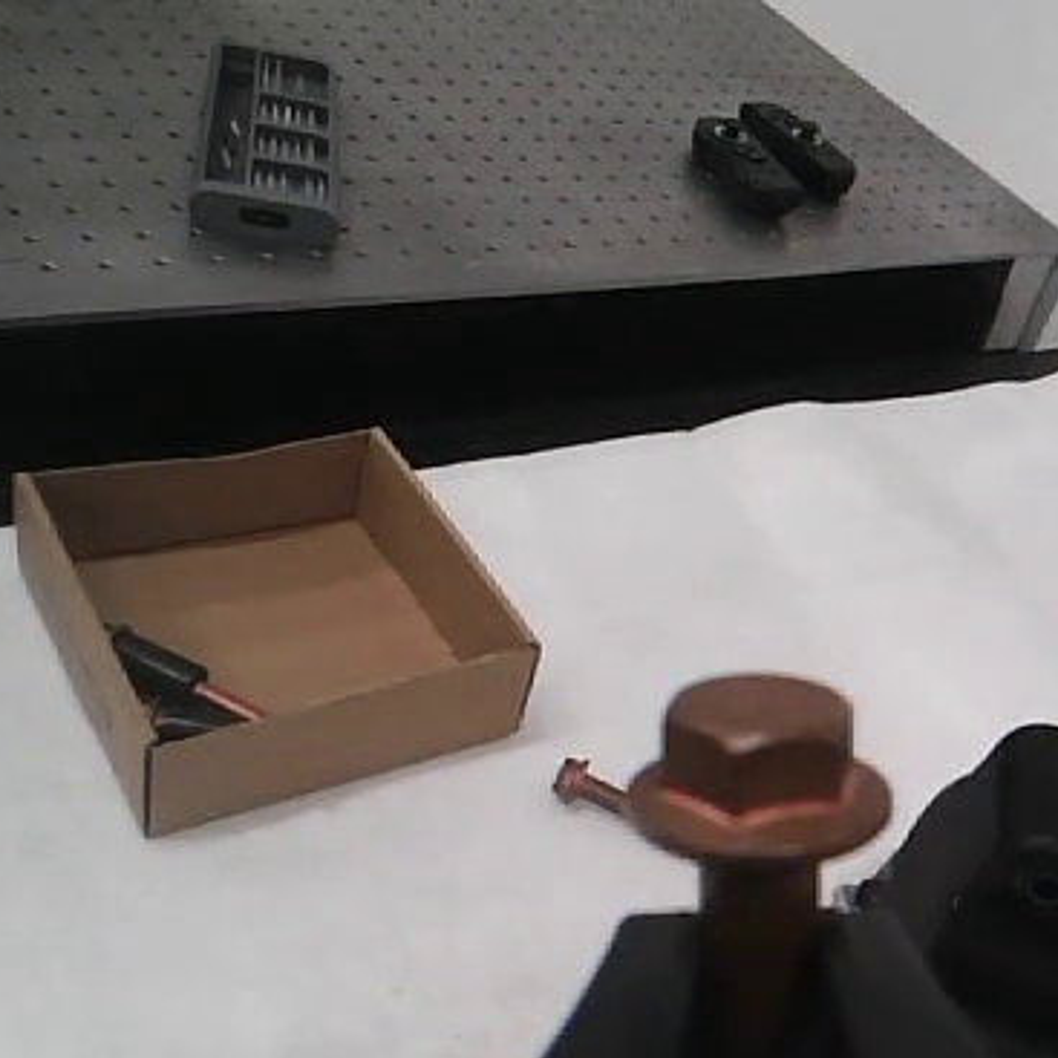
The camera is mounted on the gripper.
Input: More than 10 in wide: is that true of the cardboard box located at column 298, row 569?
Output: No.
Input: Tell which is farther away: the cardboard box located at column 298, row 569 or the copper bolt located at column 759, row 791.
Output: The cardboard box.
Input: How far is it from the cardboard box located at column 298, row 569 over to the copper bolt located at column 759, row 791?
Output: 556 mm.
